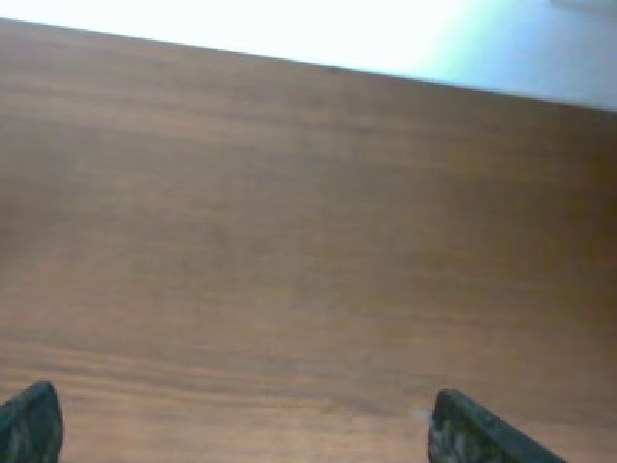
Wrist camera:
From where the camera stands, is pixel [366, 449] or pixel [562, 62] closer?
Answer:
Pixel [366, 449]
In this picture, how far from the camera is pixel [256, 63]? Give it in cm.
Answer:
Approx. 61.1 cm
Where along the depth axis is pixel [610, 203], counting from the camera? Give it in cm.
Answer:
Approx. 64.2 cm
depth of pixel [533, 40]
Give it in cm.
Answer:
Approx. 63.7 cm
